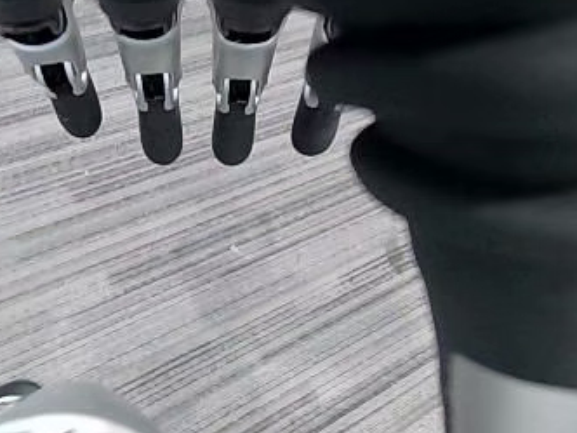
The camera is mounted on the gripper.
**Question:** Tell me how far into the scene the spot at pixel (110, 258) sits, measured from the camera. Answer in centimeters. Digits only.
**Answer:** 56.2

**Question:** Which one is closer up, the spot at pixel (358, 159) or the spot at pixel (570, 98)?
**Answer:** spot at pixel (570, 98)

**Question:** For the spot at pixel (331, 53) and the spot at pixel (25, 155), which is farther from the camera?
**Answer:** spot at pixel (25, 155)

